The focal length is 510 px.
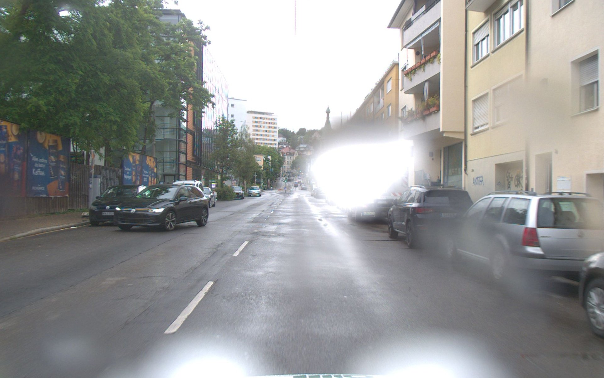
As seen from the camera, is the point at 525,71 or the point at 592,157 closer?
the point at 592,157

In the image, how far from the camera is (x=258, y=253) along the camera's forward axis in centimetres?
1159

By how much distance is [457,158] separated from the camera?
2905 cm

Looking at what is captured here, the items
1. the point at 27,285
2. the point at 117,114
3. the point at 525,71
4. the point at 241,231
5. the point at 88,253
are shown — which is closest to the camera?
the point at 27,285

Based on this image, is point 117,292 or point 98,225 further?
point 98,225

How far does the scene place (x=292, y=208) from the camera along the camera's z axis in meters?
32.5

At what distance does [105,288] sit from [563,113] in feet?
43.5

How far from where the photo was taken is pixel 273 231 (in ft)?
55.2

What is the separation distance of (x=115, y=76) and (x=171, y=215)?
26.2 ft

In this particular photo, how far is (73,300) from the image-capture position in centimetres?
665

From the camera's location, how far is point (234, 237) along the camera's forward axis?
1509 cm

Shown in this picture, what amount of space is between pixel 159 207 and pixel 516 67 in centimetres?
1332

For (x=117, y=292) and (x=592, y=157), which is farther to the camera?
(x=592, y=157)

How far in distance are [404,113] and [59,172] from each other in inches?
799

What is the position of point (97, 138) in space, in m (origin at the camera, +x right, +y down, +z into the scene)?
(-10.39, -2.26, 25.24)

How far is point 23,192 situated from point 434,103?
20.4m

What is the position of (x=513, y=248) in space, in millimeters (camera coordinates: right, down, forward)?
(3240, 934, 7956)

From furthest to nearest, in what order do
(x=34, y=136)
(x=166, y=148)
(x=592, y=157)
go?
(x=166, y=148), (x=34, y=136), (x=592, y=157)

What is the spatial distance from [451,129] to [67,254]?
70.5ft

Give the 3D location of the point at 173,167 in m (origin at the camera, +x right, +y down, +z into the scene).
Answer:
(-13.63, -1.78, 51.84)

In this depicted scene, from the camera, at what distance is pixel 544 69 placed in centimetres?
1603

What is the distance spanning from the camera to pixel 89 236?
14.6 m

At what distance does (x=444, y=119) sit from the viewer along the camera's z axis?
2738 centimetres
